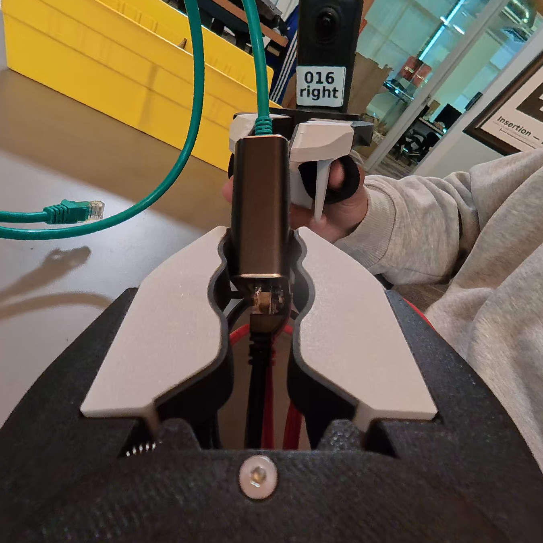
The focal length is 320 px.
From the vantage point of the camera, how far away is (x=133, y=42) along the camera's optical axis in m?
0.295

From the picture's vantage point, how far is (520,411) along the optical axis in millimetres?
242

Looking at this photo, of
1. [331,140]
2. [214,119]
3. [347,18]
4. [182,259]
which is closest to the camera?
[182,259]

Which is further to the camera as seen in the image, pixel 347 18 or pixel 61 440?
pixel 347 18

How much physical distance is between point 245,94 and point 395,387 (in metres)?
0.339

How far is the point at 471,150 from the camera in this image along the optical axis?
264.1 cm

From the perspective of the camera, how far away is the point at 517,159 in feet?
1.161

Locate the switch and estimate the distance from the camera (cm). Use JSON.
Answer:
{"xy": [258, 204], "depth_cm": 11.7}

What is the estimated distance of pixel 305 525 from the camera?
0.155 feet

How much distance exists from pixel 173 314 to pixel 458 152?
10.602 feet

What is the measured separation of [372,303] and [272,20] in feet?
5.636

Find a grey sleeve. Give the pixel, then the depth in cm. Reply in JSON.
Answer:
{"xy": [504, 246], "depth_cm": 31.6}

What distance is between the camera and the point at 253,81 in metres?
0.494

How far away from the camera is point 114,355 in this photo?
0.075 m

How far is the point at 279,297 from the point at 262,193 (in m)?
0.039

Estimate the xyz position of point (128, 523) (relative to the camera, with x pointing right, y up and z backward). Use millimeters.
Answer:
(-20, -35, -47)

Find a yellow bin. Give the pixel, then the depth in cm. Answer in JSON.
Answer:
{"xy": [86, 37], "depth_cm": 29.2}

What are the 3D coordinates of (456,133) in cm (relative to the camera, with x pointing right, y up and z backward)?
(154.7, 118.5, -271.1)

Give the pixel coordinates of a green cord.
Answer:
[195,79]

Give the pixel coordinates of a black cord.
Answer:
(255,392)

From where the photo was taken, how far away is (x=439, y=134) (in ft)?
14.877

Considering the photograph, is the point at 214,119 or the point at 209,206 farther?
the point at 214,119

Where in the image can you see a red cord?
[268, 413]
